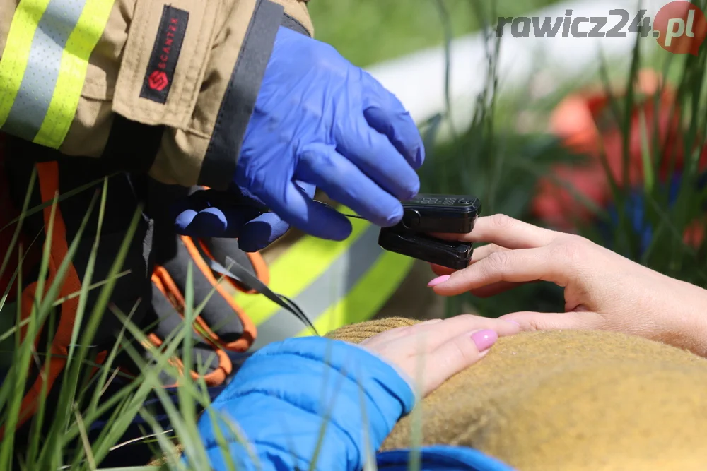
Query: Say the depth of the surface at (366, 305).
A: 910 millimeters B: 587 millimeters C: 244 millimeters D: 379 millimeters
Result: A
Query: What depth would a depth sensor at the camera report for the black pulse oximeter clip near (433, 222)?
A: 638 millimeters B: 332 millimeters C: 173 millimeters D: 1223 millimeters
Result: A
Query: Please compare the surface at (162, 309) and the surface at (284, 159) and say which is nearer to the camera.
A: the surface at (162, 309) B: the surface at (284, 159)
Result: B
